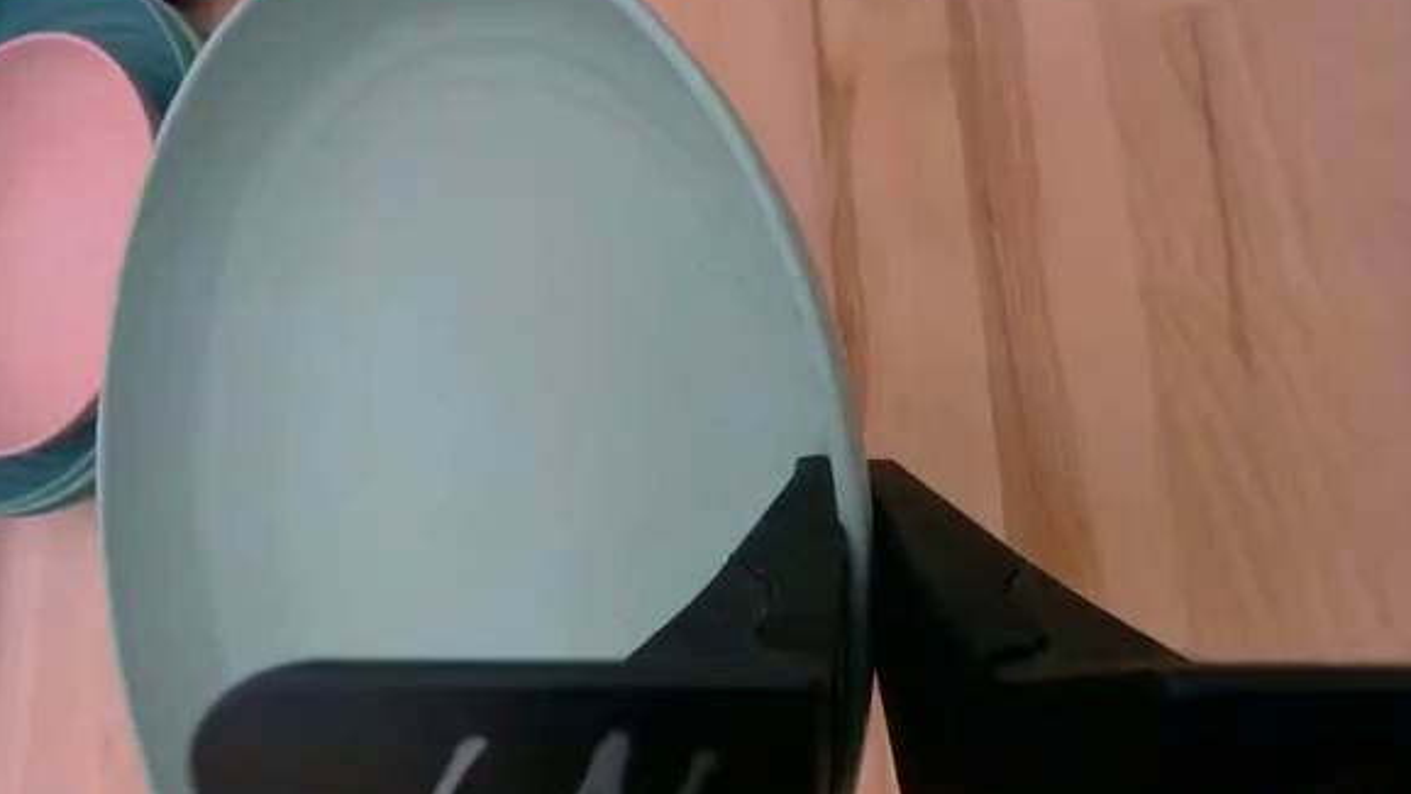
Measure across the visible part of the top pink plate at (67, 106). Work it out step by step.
Actual size ≈ 17.5 cm
Edges: (69, 35), (69, 426)
Apparent size = 426 − 35 = 391 px
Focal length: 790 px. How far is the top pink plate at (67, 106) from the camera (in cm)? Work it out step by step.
Depth = focal length × actual size ÷ apparent size = 790 × 17.5 ÷ 391 = 35.4 cm
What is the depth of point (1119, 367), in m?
0.238
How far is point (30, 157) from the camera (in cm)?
37.5
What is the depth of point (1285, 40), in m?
0.235
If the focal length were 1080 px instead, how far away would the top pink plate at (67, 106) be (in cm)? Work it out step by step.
Depth = focal length × actual size ÷ apparent size = 1080 × 17.5 ÷ 391 = 48.3 cm
